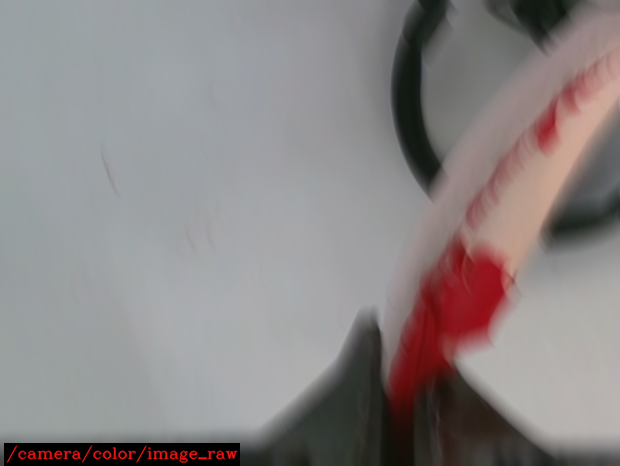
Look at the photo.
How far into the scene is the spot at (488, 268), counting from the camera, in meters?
roughly 0.092 m

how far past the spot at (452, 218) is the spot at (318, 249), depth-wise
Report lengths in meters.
roughly 0.280 m

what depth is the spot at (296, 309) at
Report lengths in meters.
roughly 0.377 m

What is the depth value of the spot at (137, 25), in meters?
roughly 0.412 m

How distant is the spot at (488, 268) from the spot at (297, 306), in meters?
roughly 0.290 m

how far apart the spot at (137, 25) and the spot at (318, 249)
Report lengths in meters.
roughly 0.186 m

